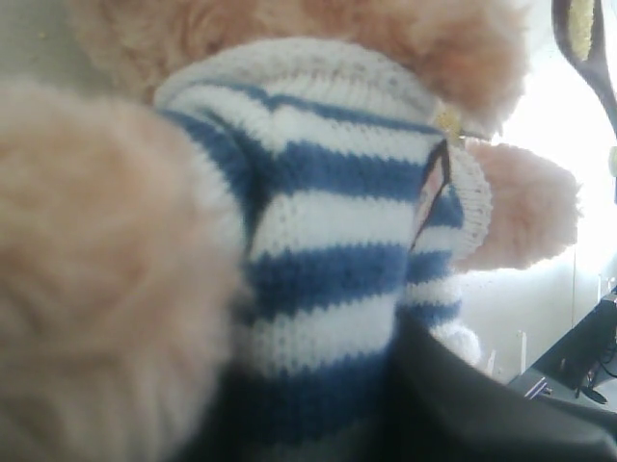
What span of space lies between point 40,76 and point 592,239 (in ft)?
3.403

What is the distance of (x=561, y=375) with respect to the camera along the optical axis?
3.906 ft

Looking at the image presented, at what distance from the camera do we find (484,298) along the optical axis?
1.657 ft

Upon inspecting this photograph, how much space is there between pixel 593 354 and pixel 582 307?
14.69 inches

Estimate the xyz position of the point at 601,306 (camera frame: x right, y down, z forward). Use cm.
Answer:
(67.2, 22.1, 109.4)

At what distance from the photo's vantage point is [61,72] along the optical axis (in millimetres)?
168

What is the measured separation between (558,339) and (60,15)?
79.3 cm

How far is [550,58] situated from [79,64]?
0.708 meters

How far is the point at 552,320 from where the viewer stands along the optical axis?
71.7 cm

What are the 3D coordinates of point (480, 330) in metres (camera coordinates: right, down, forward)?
(0.180, 0.125, 0.494)

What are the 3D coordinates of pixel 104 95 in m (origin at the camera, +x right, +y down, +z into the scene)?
(-0.075, -0.042, 0.177)

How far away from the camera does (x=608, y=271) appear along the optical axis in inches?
43.85

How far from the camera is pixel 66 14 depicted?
168 mm

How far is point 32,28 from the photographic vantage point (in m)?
0.161

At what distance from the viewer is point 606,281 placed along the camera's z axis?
1090 mm

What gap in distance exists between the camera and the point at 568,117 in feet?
2.589
